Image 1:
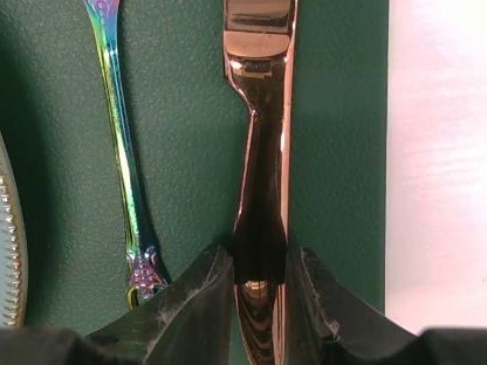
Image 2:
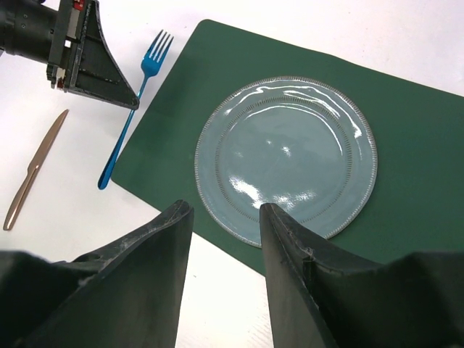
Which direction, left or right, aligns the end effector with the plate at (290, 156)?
right
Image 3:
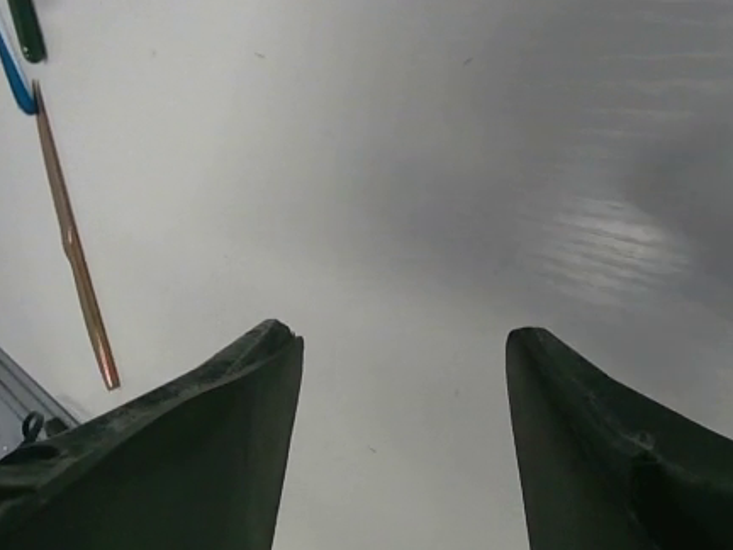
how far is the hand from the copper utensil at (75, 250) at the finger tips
38.2 centimetres
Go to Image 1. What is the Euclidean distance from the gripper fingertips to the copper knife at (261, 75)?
5.7 centimetres
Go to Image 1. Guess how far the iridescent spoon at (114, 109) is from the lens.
13.1 centimetres
